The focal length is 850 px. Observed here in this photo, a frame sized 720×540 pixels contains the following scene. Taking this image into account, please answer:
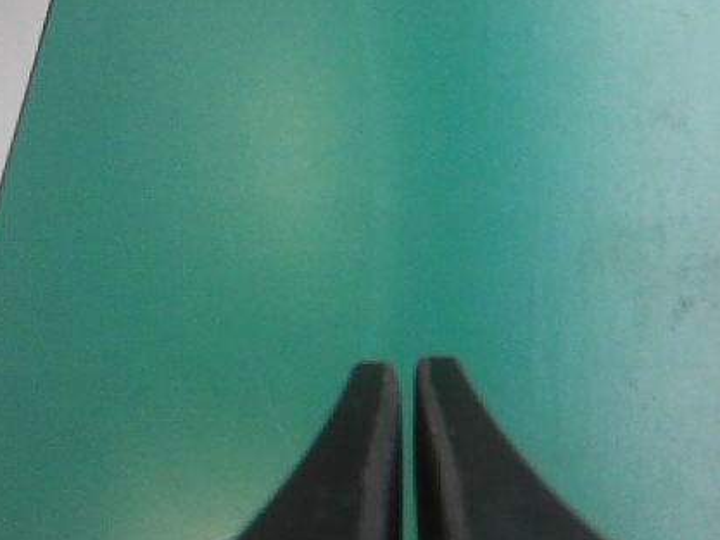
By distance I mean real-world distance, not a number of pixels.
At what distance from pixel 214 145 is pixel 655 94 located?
6.98 inches

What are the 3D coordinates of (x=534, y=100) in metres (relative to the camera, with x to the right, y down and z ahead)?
(0.070, -0.068, 0.334)

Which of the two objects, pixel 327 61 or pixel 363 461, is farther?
pixel 327 61

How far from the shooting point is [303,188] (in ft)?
1.073

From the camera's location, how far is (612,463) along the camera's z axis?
312 millimetres

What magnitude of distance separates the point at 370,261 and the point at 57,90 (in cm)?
14.5

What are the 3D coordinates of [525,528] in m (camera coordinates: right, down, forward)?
(0.015, 0.023, 0.077)

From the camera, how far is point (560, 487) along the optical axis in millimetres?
310

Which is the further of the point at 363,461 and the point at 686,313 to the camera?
the point at 686,313

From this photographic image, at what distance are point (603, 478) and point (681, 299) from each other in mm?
72

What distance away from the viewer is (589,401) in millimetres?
315

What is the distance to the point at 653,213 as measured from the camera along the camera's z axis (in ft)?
1.072

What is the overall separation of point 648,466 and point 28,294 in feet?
0.763

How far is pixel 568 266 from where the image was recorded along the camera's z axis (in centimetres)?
32.1

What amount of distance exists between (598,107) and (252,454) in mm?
186

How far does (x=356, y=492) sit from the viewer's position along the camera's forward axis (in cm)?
8.5

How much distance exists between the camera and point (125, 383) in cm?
30.9

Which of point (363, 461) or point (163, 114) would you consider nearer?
point (363, 461)

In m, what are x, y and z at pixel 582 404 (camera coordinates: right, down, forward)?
(0.081, 0.049, 0.315)

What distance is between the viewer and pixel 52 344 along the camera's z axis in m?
0.315

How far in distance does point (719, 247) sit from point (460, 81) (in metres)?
0.119
